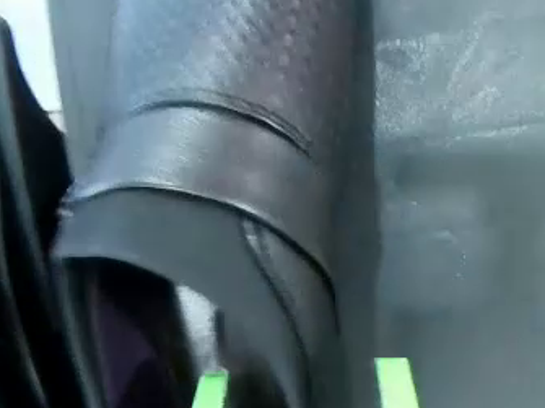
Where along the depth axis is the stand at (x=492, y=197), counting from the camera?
189mm.
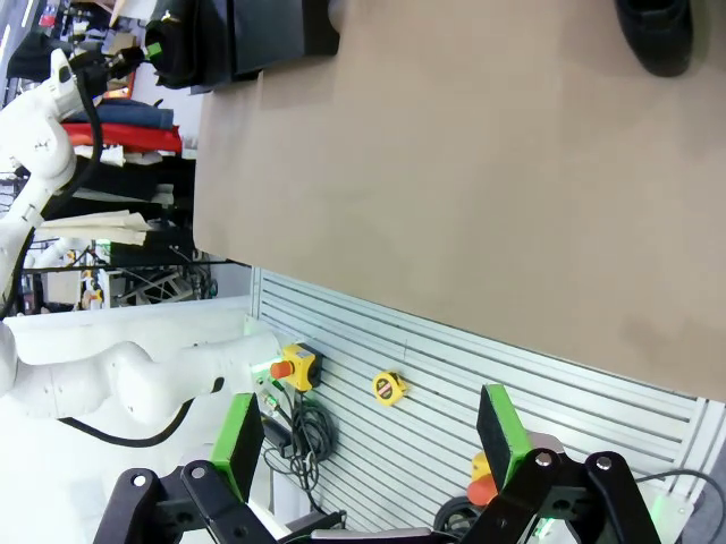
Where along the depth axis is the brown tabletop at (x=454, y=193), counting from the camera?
463mm.
